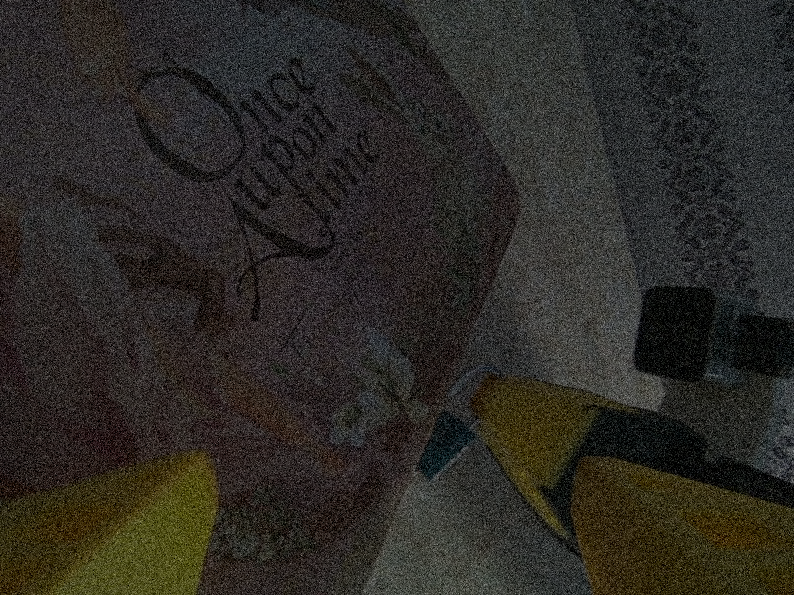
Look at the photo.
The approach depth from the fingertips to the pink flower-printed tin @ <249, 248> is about 0.039 m.
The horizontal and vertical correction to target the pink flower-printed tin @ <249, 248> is 0.034 m to the left and 0.033 m up.
